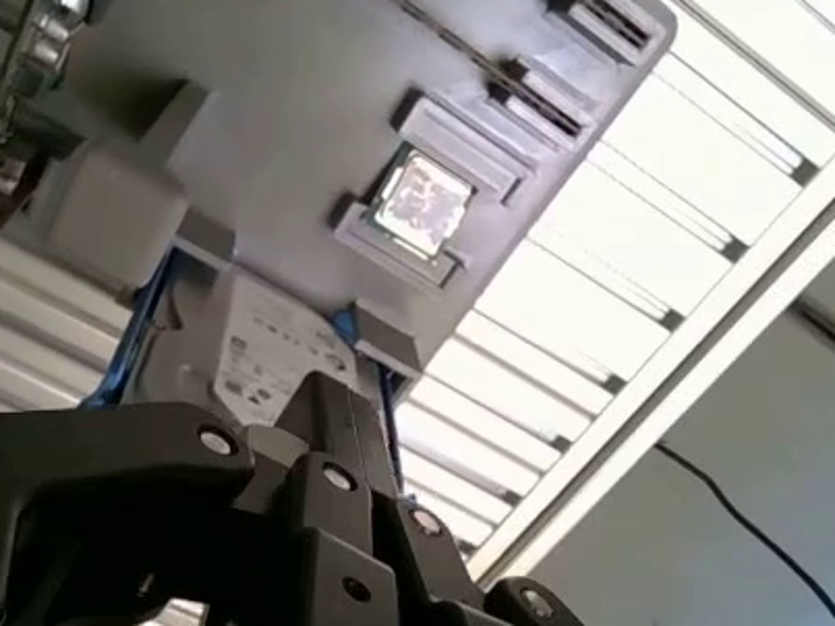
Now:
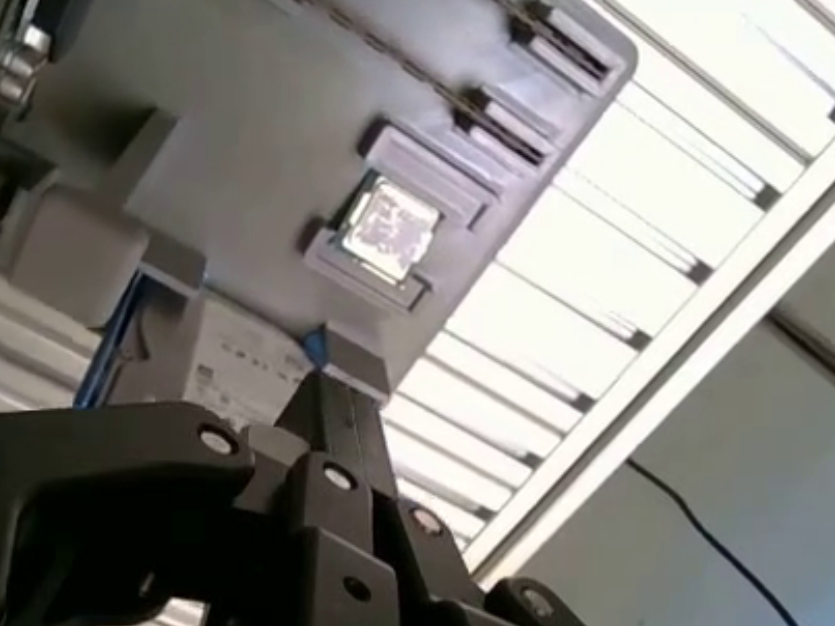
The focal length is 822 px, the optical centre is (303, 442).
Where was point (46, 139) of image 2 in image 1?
[76, 112]
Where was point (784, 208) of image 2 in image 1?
[821, 184]
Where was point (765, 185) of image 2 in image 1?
[803, 160]
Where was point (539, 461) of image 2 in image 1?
[568, 444]
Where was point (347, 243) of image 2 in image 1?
[378, 218]
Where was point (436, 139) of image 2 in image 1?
[470, 112]
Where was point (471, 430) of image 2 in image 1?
[500, 412]
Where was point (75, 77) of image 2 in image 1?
[107, 48]
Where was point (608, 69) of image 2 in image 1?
[648, 36]
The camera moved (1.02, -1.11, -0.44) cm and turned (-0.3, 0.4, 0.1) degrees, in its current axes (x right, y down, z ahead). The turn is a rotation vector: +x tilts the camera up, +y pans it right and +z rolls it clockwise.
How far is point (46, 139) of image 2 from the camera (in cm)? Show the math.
Match in image 1: (76, 112)
Lens distortion: small
With the camera's turn undone = (76, 112) rotated by (0.3, -0.4, -0.1) degrees = (69, 107)
Shift in y = 107 - 139 = -32 px
Pixels from centre = 107 - 442 = -335 px
Depth = (focal length · move down - pixels from centre · move ahead) / shift = (822 · (-1.11) - (-335) · (-0.44)) / (-32) = (-912.42 - 147.4) / (-32) = -1059.82 / (-32) = 33.1 cm
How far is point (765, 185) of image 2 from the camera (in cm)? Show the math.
Match in image 1: (803, 160)
Lens distortion: small
With the camera's turn undone = (803, 160) rotated by (0.3, -0.4, -0.1) degrees = (796, 156)
Shift in x = 796 - 765 = 31 px
Pixels from centre = 796 - 303 = 493 px
Depth = (focal length · move right - pixels from centre · move ahead) / shift = (822 · 1.02 - 493 · (-0.44)) / 31 = (838.44 - (-216.92)) / 31 = 1055.36 / 31 = 34.0 cm
